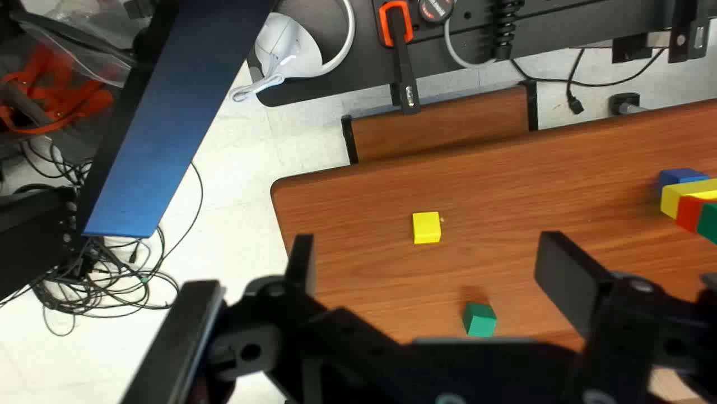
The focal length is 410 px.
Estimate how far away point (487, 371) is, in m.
0.09
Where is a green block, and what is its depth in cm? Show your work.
Position in the image: (479, 315)
Endpoints: (462, 318), (496, 323)
Size in pixels = √((496 − 462)² + (323 − 318)²) = 34 px
Actual size ≈ 4.2 cm
Depth = focal length × actual size / size in pixels = 410 × 4.2 / 34 = 50.6 cm
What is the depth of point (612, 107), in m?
1.21
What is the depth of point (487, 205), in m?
0.48
